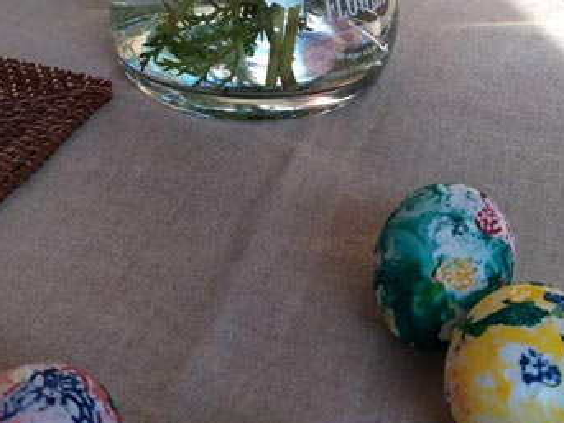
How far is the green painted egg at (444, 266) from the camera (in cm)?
42.5
